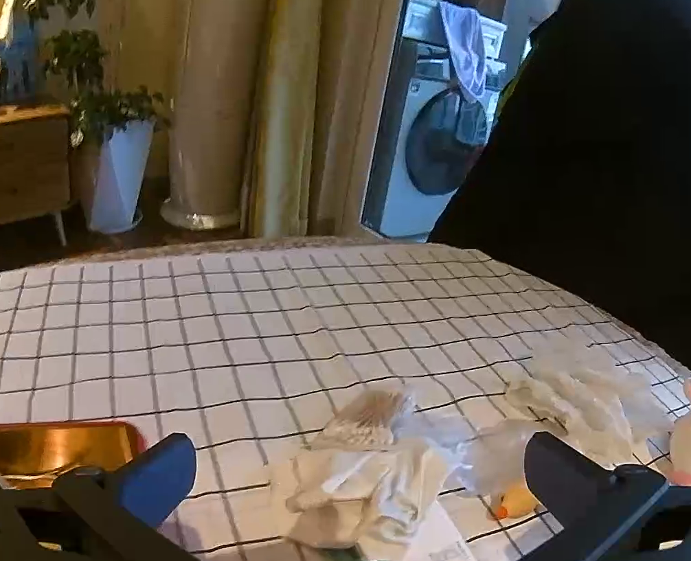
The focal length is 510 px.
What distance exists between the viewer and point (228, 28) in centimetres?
154.9

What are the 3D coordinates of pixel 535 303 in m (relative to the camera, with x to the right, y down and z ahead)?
(0.268, 0.031, 0.695)

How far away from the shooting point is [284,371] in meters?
0.486

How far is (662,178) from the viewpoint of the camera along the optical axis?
74.1 centimetres

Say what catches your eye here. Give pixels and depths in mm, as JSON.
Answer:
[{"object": "small yellow duck toy", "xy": [514, 503], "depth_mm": 351}, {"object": "white checked cloth", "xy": [202, 325], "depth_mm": 532}]

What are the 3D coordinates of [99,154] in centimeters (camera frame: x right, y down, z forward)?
(-80.9, -42.5, 152.7)

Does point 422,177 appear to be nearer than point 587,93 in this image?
No

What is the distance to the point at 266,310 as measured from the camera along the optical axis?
22.71 inches

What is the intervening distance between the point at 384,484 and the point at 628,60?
81.7 centimetres

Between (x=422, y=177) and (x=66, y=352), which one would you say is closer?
(x=66, y=352)

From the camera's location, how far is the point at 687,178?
72.0 centimetres

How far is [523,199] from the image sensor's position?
0.885 m

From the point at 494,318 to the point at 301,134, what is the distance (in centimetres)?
124.5

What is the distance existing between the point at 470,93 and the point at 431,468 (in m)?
1.875

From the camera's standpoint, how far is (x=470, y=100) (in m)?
1.981

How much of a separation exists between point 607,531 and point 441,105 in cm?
206.7

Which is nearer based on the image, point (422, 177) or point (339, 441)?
point (339, 441)

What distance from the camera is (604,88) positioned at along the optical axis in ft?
2.553
